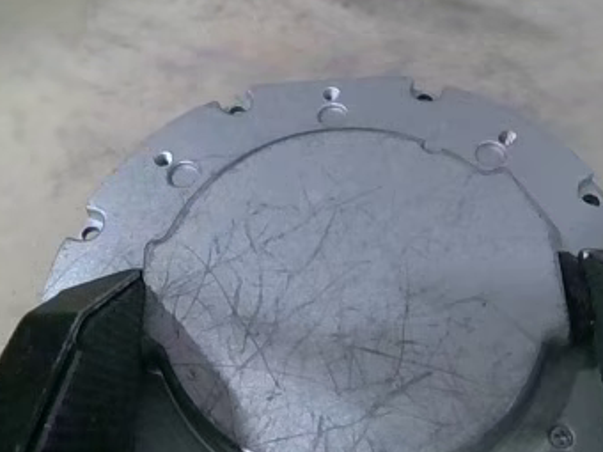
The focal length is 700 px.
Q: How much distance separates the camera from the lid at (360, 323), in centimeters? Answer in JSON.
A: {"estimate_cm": 9.4}
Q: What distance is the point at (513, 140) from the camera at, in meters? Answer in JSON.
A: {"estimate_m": 0.113}
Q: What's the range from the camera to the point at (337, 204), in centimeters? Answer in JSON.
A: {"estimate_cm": 10.4}
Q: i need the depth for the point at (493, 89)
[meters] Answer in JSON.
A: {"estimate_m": 0.176}
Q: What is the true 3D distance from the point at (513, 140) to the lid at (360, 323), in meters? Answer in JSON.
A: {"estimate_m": 0.042}
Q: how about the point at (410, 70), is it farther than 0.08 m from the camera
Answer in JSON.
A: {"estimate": true}
